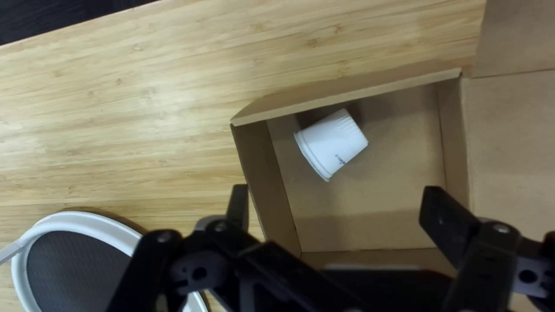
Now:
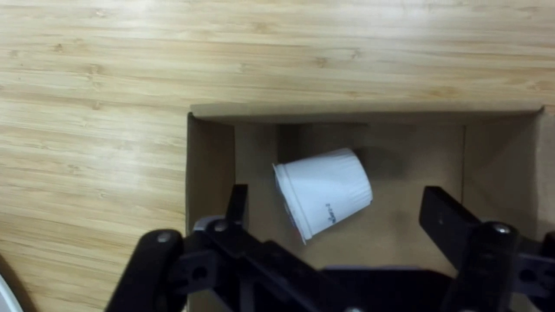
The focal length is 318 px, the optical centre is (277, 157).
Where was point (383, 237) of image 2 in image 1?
[389, 160]
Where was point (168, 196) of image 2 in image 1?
[233, 166]
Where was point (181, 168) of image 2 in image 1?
[234, 145]
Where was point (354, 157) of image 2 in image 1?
[350, 118]
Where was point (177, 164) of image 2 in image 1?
[231, 143]
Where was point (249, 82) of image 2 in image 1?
[262, 72]
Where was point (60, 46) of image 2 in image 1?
[119, 80]
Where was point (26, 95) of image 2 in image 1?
[112, 120]
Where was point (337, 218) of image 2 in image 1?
[345, 161]
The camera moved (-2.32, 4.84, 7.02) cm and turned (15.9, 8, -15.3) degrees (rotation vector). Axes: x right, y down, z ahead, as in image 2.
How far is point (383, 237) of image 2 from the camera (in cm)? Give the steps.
Same point in image 1: (389, 160)
Lens distortion: small
With the camera's turn undone = (389, 160) rotated by (-15.9, -8, 15.3) degrees = (329, 273)
Parallax in x = 329 - 383 = -54 px
Pixels from centre = 329 - 277 = 52 px
Depth = (focal length * move right - pixels from centre * move ahead) / parallax = (318 * (-2.32) - 52 * 7.02) / (-54) = (-737.76 - 365.04) / (-54) = -1102.8 / (-54) = 20.4 cm
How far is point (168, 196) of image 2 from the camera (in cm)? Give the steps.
Same point in image 1: (233, 166)
Lens distortion: small
With the camera's turn undone = (233, 166) rotated by (-15.9, -8, 15.3) degrees = (171, 239)
Parallax in y = 239 - 196 = 43 px
Pixels from centre = 239 - 157 = 82 px
Depth = (focal length * move down - pixels from centre * move ahead) / parallax = (318 * 4.84 - 82 * 7.02) / 43 = (1539.12 - 575.64) / 43 = 963.48 / 43 = 22.4 cm
